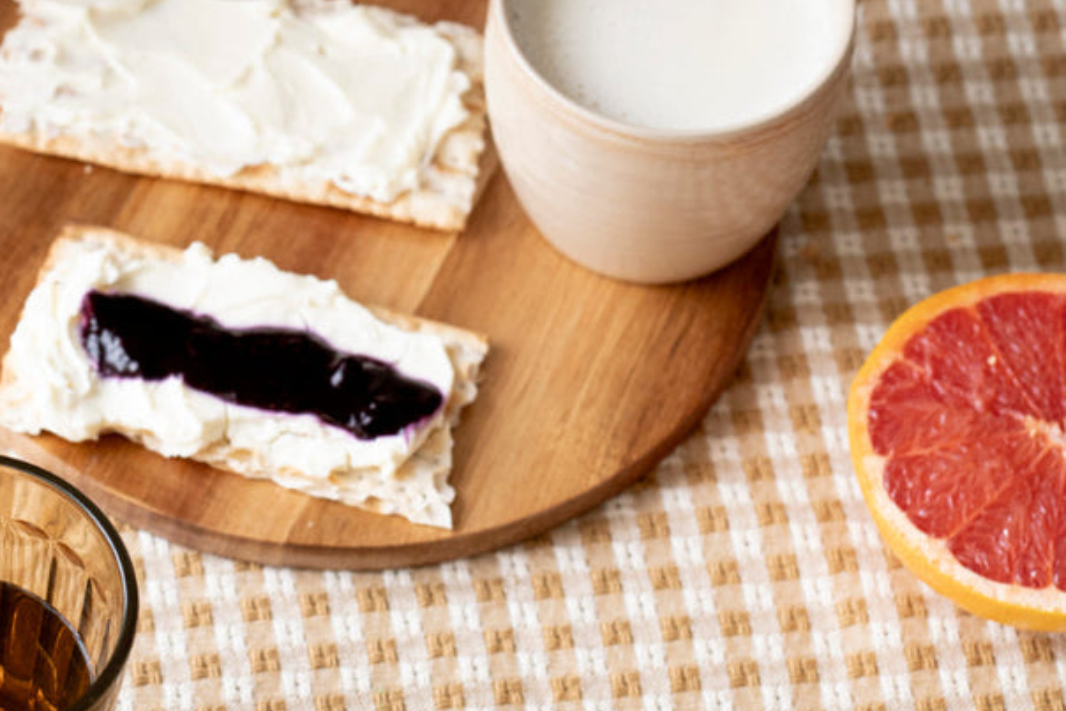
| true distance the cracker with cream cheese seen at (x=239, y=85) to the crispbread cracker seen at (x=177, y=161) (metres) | 0.025 |
